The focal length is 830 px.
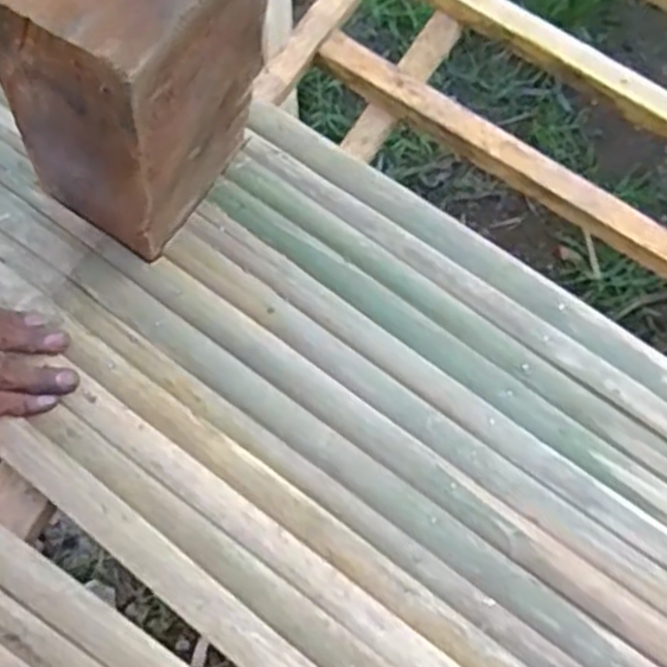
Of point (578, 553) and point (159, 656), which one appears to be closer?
point (159, 656)

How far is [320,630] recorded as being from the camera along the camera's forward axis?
0.53 m

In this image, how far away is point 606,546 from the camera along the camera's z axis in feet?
1.88

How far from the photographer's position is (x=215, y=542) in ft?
1.71

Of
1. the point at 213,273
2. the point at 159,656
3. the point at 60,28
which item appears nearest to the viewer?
the point at 60,28

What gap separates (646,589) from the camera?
0.57 meters

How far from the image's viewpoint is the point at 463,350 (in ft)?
1.91

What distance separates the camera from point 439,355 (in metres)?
0.58

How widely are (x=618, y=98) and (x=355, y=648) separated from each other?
0.94 metres

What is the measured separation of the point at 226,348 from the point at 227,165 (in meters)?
0.13

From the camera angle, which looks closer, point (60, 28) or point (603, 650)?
point (60, 28)

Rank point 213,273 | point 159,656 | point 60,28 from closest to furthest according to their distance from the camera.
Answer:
point 60,28 → point 159,656 → point 213,273

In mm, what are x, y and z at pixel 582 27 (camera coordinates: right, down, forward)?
(448, -569, 1577)

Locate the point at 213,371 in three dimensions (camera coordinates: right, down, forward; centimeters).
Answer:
(-8.0, 2.3, 54.3)

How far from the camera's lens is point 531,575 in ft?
1.84

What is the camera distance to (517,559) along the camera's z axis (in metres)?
0.56

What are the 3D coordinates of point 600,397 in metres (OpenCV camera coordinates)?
(0.170, 0.038, 0.597)

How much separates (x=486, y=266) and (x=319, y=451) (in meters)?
0.18

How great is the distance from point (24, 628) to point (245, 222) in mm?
290

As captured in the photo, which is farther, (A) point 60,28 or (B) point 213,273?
(B) point 213,273

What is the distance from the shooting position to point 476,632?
548 millimetres

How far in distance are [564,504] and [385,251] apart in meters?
0.20

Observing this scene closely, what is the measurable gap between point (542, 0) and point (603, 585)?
4.219ft
